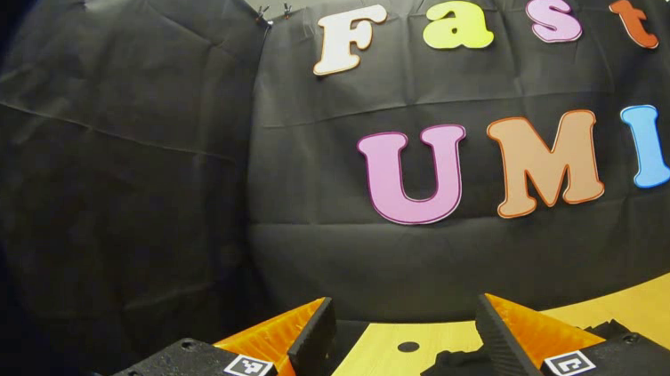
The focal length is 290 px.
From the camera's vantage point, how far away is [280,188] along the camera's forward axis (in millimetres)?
942

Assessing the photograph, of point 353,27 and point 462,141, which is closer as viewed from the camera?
point 462,141

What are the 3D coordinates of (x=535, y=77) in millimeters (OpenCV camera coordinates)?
(570, -368, 611)

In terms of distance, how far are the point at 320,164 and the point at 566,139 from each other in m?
0.748

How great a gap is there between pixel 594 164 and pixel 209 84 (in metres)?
1.184

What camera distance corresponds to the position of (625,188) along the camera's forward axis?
46.6 cm

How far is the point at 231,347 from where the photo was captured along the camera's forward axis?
90 mm

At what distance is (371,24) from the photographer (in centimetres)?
87.7

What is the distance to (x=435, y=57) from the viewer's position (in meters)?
0.761

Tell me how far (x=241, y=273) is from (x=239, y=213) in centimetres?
22.1

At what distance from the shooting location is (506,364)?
0.073 meters

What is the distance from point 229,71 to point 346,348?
1.101 m

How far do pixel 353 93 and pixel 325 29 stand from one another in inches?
15.39

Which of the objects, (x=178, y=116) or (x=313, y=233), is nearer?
(x=178, y=116)

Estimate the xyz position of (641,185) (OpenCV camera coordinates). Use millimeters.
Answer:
(824, 20, 426)

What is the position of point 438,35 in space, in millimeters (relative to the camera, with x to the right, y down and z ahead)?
(314, -576, 758)

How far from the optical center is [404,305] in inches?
29.15

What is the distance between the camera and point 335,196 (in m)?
0.863

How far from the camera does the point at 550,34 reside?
57.2cm

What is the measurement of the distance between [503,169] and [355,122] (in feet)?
1.561

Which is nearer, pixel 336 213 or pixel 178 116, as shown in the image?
pixel 178 116
